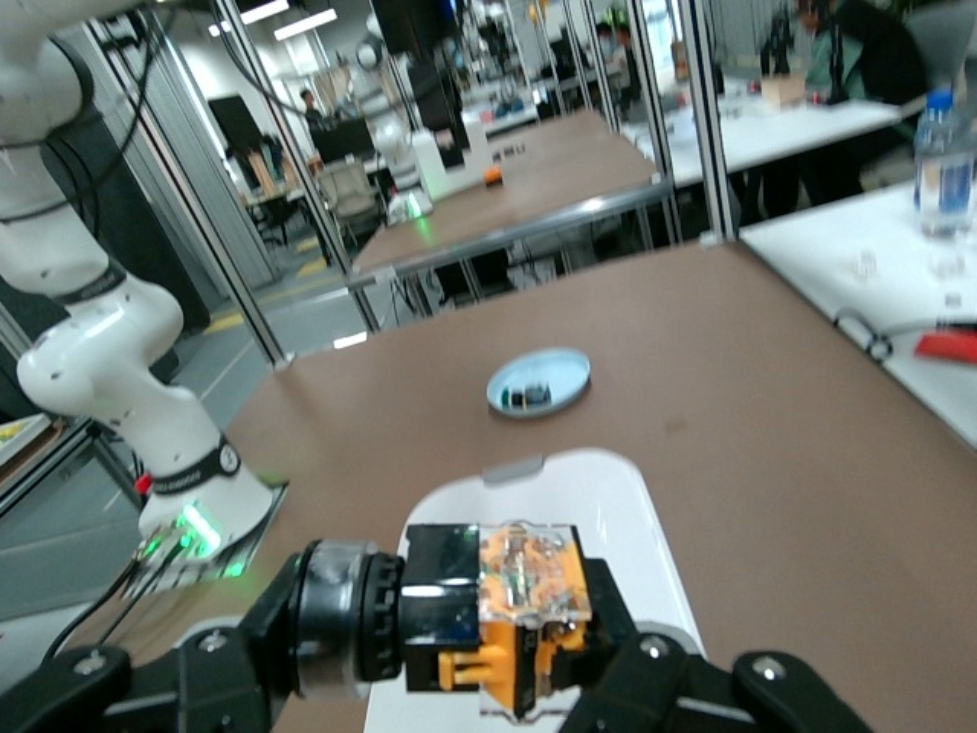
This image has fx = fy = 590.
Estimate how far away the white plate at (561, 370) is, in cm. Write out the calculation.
Physical span ~ 18.1 cm
Opposite edges: (489, 399), (589, 366)
Span in pixels = sqrt((589 - 489)**2 + (399 - 366)**2) = 105 px
Depth = focal length * physical span / span in pixels = 590 * 18.1 / 105 = 101.7 cm
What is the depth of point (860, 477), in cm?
65.5
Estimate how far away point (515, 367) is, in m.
1.09
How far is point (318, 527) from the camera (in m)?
0.89
